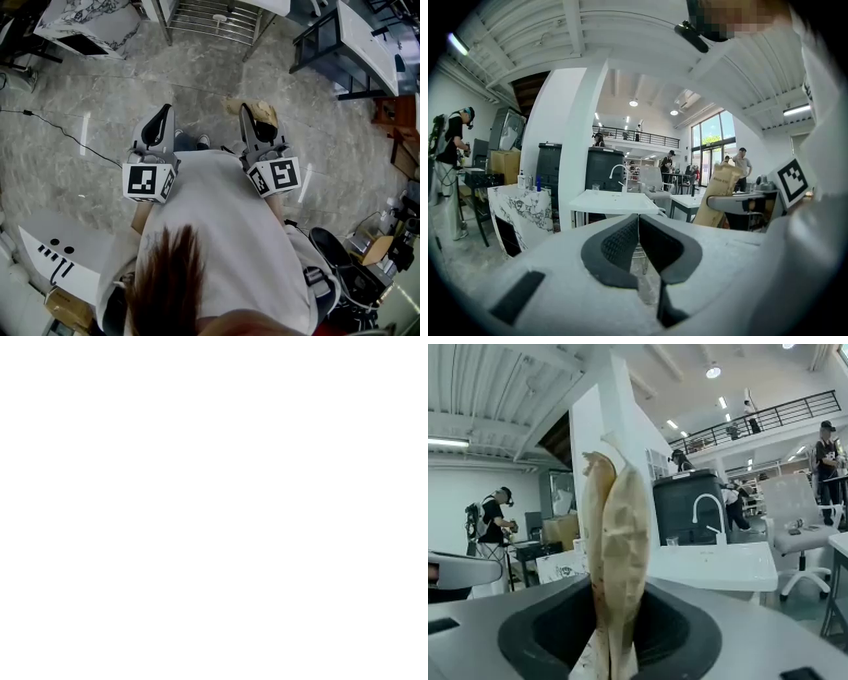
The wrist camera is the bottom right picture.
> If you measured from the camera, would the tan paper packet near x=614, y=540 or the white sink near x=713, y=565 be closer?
That would be the tan paper packet.
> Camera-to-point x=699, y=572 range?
I'd say 0.75 m.
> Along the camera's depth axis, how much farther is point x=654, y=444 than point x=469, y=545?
1.86 m behind.
